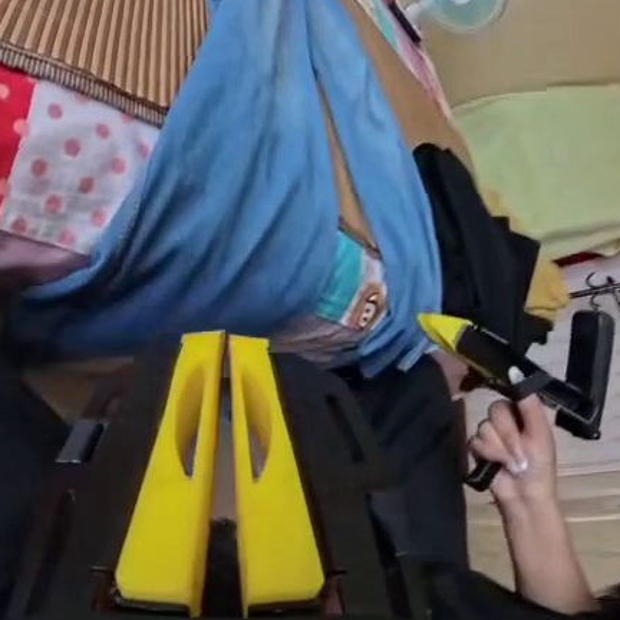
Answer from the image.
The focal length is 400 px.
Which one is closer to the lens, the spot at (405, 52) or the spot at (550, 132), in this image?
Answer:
The spot at (405, 52)
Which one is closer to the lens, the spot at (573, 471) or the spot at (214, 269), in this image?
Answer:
The spot at (214, 269)
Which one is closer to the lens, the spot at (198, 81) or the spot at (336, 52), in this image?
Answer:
The spot at (198, 81)
